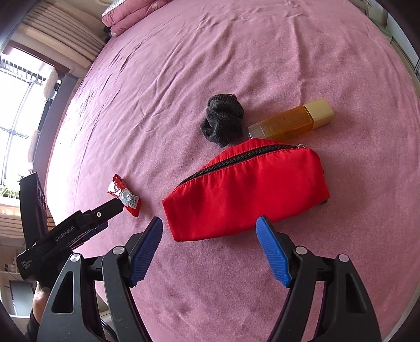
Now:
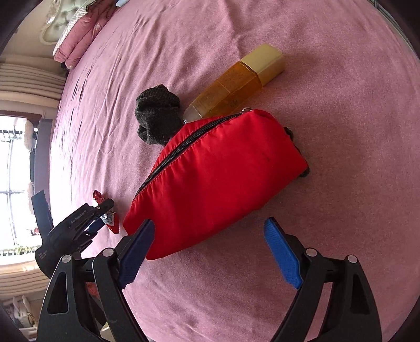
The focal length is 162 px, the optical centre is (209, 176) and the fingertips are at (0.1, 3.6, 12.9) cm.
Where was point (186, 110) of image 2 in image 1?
[252, 126]
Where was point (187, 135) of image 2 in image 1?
[253, 148]
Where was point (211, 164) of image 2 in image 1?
[269, 176]
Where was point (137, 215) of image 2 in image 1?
[184, 197]
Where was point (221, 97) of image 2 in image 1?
[285, 129]
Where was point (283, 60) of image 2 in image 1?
[333, 116]
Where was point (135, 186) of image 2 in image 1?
[175, 171]
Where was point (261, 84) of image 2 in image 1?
[311, 128]
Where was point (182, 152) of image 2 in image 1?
[247, 159]
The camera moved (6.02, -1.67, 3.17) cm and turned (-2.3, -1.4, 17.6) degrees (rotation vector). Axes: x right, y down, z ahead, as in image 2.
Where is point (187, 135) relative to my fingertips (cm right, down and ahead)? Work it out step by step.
In image 1: (253, 148)
Lens distortion: small
Without the rotation = (253, 148) rotated by (2.3, 1.4, -17.6) degrees = (246, 128)
Disparity in x = 246 - 187 = 59 px
Pixels from centre = 246 - 209 = 37 px
Depth = (focal length × move right - pixels from centre × move ahead) / disparity = (162 × 6.02 - 37 × 3.17) / 59 = (975.24 - 117.29) / 59 = 857.95 / 59 = 14.5 cm
Right of the camera = (x - centre x) × depth / focal length = (187 - 209) × 14.5 / 162 = -2.0 cm
Down from the camera = (y - centre y) × depth / focal length = (135 - 176) × 14.5 / 162 = -3.7 cm
Offset = (right, down, depth) - fingertips = (-2.0, -3.7, 14.5) - (0.1, 3.6, 12.9) = (-2.1, -7.3, 1.6) cm
Is that point where the fingertips would close? no
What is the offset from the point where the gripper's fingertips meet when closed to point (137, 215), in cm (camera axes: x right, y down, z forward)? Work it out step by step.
In image 1: (184, 197)
Lens distortion: too large to triangulate
Estimated depth ≈ 15.8 cm
Right of the camera ≈ -7.6 cm
Down from the camera ≈ 4.1 cm
Offset = (right, down, depth) - fingertips = (-7.6, 4.1, 15.8) - (0.1, 3.6, 12.9) = (-7.7, 0.5, 2.9) cm
Is that point where the fingertips would close? no
